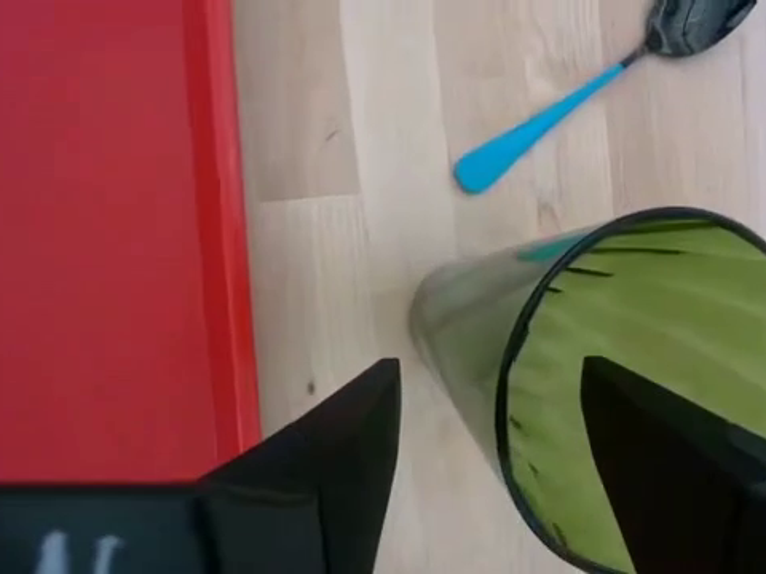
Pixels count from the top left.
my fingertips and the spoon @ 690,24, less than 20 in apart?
Yes.
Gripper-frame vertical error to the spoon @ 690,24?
Up by 3.6 in.
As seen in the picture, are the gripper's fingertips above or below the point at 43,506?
Above.
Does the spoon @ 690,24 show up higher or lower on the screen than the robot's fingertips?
Higher.
